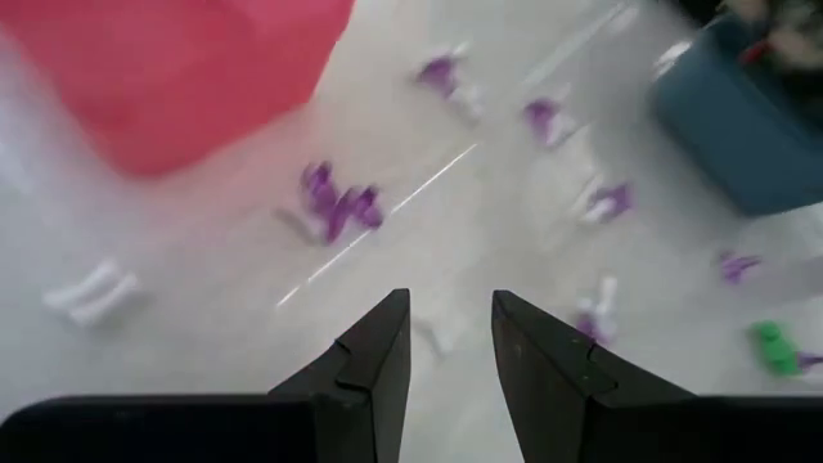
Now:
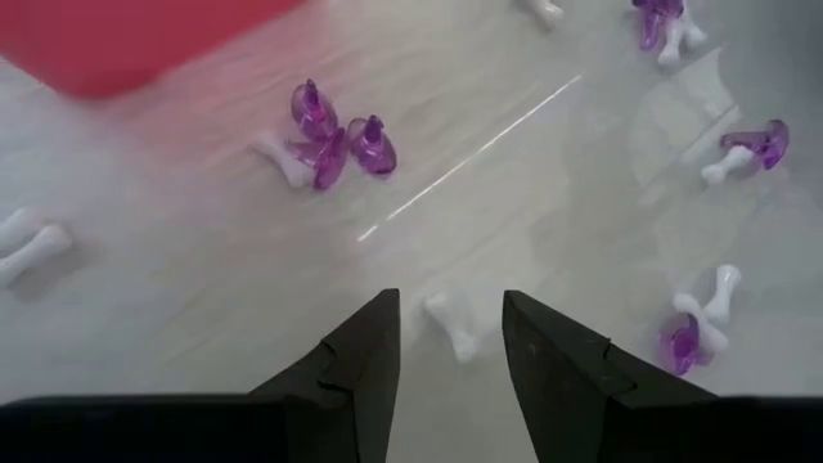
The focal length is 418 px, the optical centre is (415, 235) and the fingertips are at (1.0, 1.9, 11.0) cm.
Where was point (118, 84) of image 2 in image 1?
[172, 166]
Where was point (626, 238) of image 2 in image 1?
[541, 264]
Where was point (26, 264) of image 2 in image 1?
[111, 307]
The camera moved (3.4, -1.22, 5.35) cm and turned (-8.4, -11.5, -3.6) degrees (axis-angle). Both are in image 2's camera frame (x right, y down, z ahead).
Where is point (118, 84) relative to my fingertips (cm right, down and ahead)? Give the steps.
In image 1: (172, 166)
Lens distortion: small
Corrected for the turn = (172, 166) rotated by (8.4, 11.5, 3.6) degrees = (274, 98)
Parallax in x = 274 − 118 = 156 px
Pixels from centre = 274 − 415 = -141 px
Depth = (focal length × move right − pixels from centre × move ahead) / parallax = (418 × 3.4 − (-141) × 5.35) / 156 = (1421.2 − (-754.35)) / 156 = 2175.55 / 156 = 13.9 cm
Right of the camera = (x − centre x) × depth / focal length = (118 − 415) × 13.9 / 418 = -9.9 cm
Down from the camera = (y − centre y) × depth / focal length = (84 − 235) × 13.9 / 418 = -5.0 cm
From the fingertips = (right, down, depth) − fingertips = (-9.9, -5.0, 13.9) − (1.0, 1.9, 11.0) = (-10.9, -6.9, 2.9) cm
If I closed now, would that point be between the fingertips? no
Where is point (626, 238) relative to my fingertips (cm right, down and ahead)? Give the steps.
In image 1: (541, 264)
Lens distortion: small
Corrected for the turn = (541, 264) rotated by (8.4, 11.5, 3.6) degrees = (639, 214)
Parallax in y = 214 − 238 = -24 px
Pixels from centre = 214 − 235 = -21 px
Depth = (focal length × move down − pixels from centre × move ahead) / parallax = (418 × (-1.22) − (-21) × 5.35) / (-24) = (-509.96 − (-112.35)) / (-24) = -397.61 / (-24) = 16.6 cm
Right of the camera = (x − centre x) × depth / focal length = (626 − 415) × 16.6 / 418 = 8.4 cm
Down from the camera = (y − centre y) × depth / focal length = (238 − 235) × 16.6 / 418 = 0.1 cm
From the fingertips = (right, down, depth) − fingertips = (8.4, 0.1, 16.6) − (1.0, 1.9, 11.0) = (7.4, -1.8, 5.6) cm
If I closed now, would that point be between the fingertips? no
